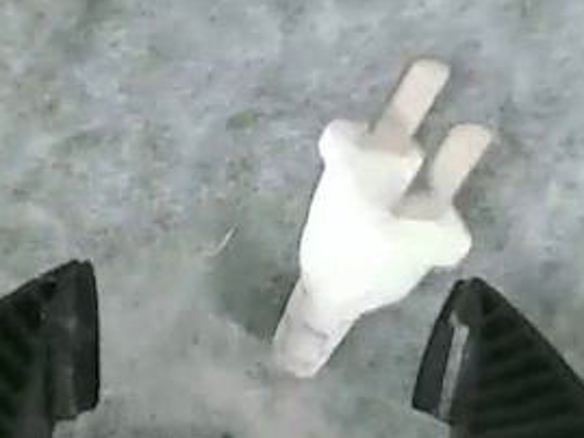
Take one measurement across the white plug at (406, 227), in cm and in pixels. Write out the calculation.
Actual span ~ 2.3 cm
Endpoints: (312, 206), (469, 241)
Span in pixels = sqrt((469 - 312)**2 + (241 - 206)**2) = 161 px
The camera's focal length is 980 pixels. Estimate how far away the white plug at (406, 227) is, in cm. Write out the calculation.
Depth = focal length * actual span / span in pixels = 980 * 2.3 / 161 = 14.0 cm
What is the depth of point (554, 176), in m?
0.138
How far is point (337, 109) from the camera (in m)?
0.140
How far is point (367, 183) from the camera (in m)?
0.136
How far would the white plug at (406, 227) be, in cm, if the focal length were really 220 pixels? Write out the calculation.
Depth = focal length * actual span / span in pixels = 220 * 2.3 / 161 = 3.1 cm
